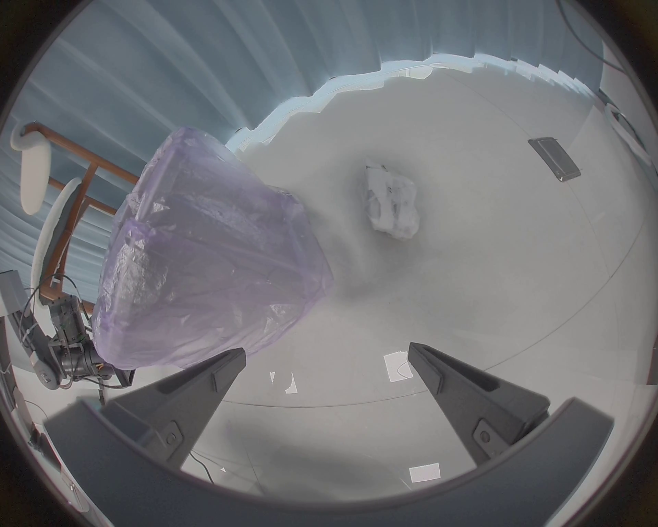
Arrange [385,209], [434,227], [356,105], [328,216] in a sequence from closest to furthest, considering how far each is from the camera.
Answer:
[385,209] < [434,227] < [328,216] < [356,105]

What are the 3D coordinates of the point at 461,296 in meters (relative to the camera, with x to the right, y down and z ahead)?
(0.180, 0.046, 0.204)

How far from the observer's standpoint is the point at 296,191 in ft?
1.179

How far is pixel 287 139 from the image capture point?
438mm

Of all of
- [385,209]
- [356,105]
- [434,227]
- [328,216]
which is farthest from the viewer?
[356,105]

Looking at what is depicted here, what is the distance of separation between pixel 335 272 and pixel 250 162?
17.90 inches

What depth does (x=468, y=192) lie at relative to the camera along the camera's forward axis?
0.232m

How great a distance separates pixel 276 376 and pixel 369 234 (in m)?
0.288

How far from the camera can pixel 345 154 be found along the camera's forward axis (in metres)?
0.342

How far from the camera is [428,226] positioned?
9.67 inches

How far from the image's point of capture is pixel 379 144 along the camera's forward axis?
319 mm

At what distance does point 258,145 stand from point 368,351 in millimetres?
635

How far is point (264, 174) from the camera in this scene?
1.388 feet

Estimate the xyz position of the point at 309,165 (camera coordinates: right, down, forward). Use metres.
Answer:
(-0.044, -0.221, 0.371)

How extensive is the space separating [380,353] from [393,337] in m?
0.028

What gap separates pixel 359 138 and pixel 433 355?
0.421 meters

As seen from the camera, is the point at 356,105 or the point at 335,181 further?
the point at 356,105

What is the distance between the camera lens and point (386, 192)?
0.676ft

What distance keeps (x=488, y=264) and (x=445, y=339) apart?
0.123 m

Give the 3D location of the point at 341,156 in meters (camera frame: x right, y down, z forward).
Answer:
(0.026, -0.226, 0.344)

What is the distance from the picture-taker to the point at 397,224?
0.752 feet

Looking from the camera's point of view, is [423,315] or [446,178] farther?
[446,178]

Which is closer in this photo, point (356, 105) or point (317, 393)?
point (317, 393)
